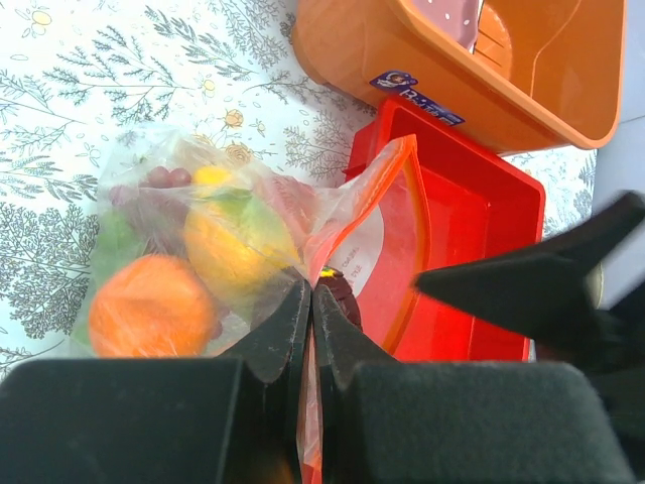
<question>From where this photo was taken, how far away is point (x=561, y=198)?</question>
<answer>69.9 cm</answer>
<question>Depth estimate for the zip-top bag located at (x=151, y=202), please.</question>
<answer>26.7 cm</answer>
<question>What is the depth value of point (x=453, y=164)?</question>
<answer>49.9 cm</answer>
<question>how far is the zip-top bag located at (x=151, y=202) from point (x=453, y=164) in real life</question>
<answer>37.5 cm</answer>
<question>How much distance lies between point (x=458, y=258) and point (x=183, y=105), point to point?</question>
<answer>39.5 cm</answer>
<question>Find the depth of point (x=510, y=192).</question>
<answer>53.7 cm</answer>
